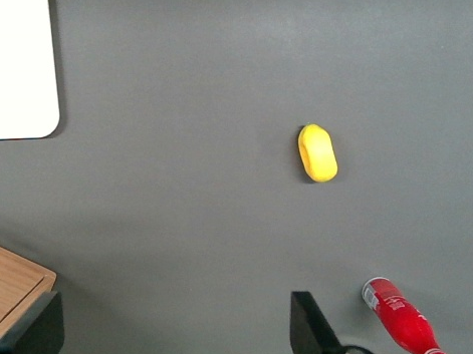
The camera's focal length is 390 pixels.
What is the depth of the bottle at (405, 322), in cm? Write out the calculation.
Real span ≈ 4.9 cm
Edges: (392, 335), (418, 311)
Span in pixels = sqrt((418 - 392)^2 + (335 - 311)^2) = 35 px
Distance = focal length * real span / span in pixels = 390 * 4.9 / 35 = 54.6 cm
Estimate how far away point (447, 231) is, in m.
0.605
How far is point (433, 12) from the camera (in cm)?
54.9
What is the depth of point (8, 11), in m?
0.560
